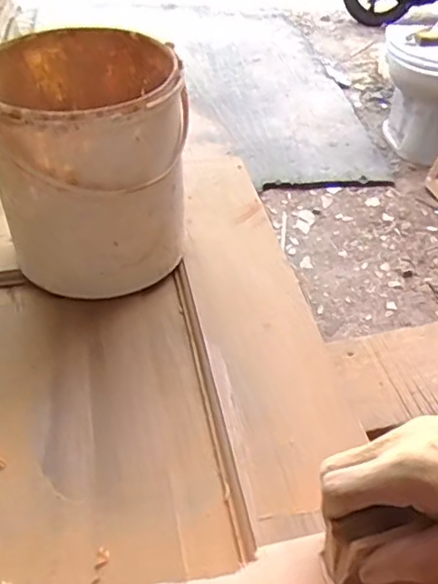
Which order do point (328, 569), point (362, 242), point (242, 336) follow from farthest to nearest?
point (362, 242) → point (242, 336) → point (328, 569)

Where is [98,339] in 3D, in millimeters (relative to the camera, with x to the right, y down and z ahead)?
(-108, 42, 535)

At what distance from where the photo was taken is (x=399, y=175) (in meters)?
2.341

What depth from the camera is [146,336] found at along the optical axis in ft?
1.790

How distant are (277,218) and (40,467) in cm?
173.9

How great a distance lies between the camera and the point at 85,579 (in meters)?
0.380

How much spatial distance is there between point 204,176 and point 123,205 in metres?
0.238

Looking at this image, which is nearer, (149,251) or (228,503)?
(228,503)

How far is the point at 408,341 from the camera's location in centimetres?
58.0

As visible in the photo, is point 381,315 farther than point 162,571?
Yes

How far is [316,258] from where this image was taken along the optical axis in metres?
1.937

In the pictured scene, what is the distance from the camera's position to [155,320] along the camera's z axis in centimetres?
55.9

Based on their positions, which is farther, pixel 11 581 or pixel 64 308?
pixel 64 308

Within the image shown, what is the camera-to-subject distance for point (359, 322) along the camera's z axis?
169.3cm

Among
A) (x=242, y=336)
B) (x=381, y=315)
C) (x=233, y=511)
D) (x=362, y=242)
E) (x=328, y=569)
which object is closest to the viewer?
(x=328, y=569)

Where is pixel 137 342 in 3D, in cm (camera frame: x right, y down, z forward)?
(-7.4, 4.5, 54.1)

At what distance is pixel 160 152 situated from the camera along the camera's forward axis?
49.7cm

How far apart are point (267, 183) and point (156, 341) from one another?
6.039 feet

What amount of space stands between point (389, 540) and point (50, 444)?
254 mm

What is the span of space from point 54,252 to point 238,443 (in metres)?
0.225

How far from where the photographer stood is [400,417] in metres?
0.511

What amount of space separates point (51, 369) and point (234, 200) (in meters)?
0.295

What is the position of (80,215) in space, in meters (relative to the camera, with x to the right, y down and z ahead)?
(-0.113, -0.062, 0.488)
